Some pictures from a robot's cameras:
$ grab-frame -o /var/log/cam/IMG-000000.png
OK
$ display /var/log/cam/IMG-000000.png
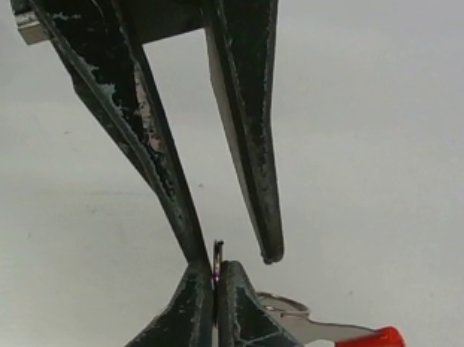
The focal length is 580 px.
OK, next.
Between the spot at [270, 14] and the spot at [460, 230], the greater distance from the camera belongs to the spot at [460, 230].
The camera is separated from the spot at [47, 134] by 427mm.
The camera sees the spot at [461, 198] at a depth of 454mm.
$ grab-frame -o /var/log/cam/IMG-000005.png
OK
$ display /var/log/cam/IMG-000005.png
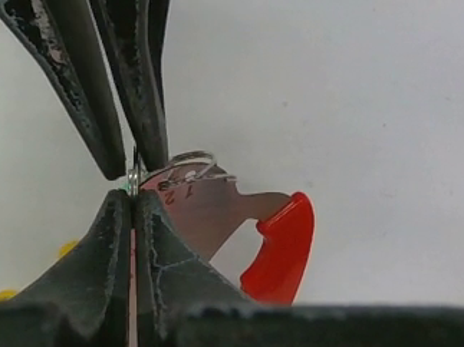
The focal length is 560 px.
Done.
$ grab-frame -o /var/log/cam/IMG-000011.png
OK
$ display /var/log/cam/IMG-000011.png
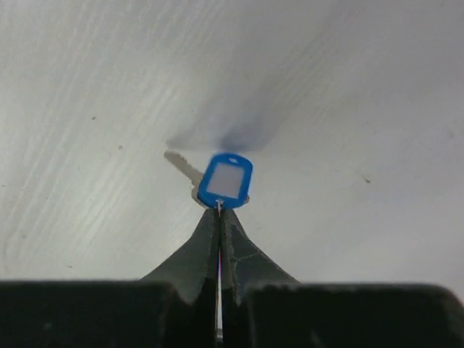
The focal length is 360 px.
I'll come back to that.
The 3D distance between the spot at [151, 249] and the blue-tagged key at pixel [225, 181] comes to 105mm.
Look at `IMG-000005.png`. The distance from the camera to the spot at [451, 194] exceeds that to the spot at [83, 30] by 198mm.
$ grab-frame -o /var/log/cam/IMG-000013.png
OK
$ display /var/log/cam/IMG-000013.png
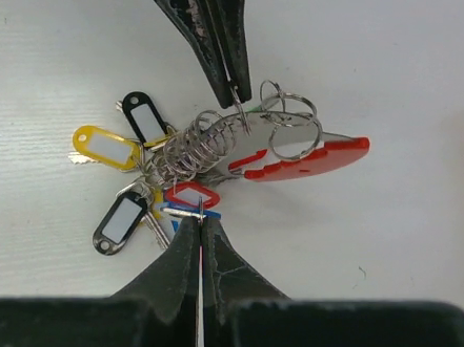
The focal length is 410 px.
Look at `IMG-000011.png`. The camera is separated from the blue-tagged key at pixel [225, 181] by 173mm.
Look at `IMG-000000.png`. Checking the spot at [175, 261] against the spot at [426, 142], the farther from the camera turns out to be the spot at [426, 142].
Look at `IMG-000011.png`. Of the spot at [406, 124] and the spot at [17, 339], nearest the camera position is the spot at [17, 339].
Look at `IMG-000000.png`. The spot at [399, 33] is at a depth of 583mm.
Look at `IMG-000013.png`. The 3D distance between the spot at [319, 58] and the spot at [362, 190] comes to 111mm.
